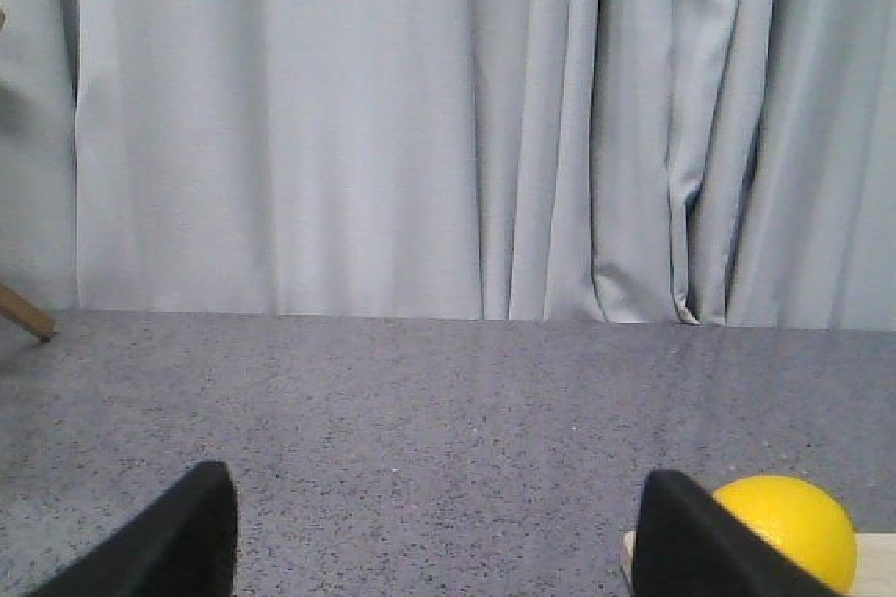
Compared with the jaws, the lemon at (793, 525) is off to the right.
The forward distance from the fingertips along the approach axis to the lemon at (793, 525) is 18.4cm.
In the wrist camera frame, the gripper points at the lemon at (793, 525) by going down.
